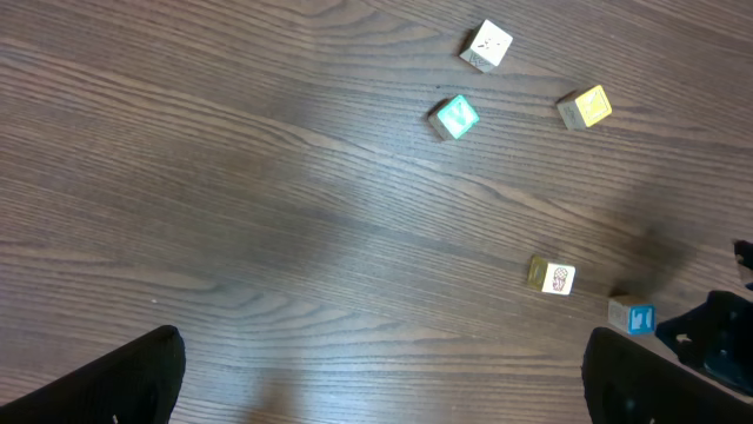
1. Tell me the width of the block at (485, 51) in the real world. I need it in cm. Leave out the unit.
3.4
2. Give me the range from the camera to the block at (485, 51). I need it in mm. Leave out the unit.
337
